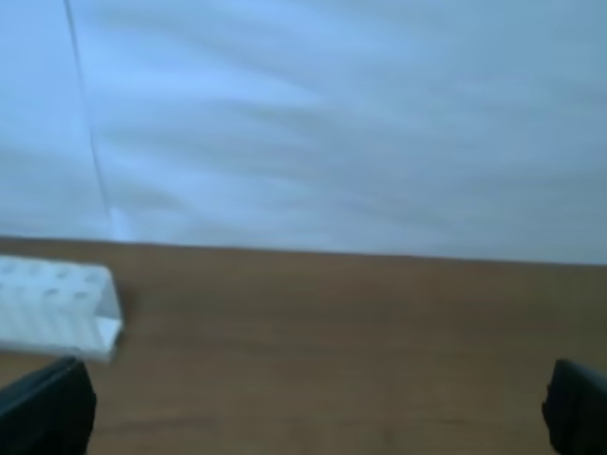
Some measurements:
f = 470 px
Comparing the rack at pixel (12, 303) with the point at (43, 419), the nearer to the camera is the point at (43, 419).
